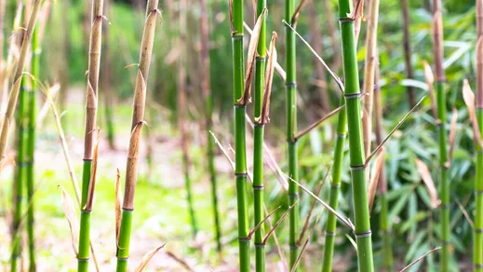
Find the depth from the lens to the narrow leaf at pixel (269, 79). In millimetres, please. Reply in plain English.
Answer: Looking through the camera, the narrow leaf at pixel (269, 79) is about 1838 mm away.
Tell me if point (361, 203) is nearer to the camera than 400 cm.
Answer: yes
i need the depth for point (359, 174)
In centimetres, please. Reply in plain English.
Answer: The z-distance from the camera to point (359, 174) is 172.5 cm.
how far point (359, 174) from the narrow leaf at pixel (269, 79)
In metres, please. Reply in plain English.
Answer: The distance from point (359, 174) to the narrow leaf at pixel (269, 79) is 0.270 m.
